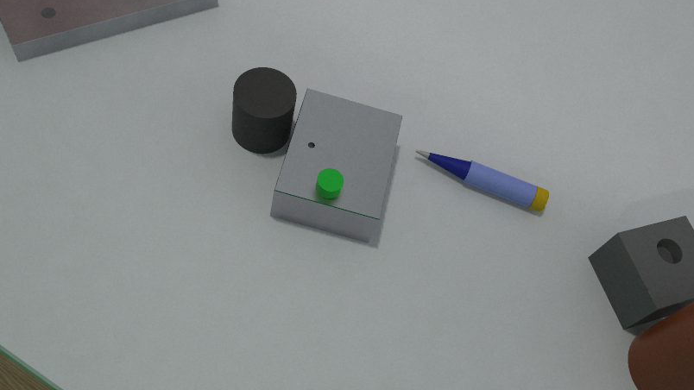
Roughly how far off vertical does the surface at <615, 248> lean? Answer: Approx. 0 deg.
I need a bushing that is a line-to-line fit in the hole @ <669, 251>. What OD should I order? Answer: Approx. 0.8 inches.
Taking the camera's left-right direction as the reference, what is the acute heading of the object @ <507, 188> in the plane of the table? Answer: Approx. 19 deg.
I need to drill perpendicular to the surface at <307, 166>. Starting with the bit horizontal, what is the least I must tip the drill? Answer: Approx. 90 deg.
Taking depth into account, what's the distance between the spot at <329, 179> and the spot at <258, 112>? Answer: Approx. 2.9 inches.
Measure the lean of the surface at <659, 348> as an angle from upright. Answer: Approx. 1 deg.
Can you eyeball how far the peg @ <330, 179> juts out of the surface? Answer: Approx. 0.4 inches.
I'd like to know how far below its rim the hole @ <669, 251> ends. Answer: Approx. 0.5 inches.
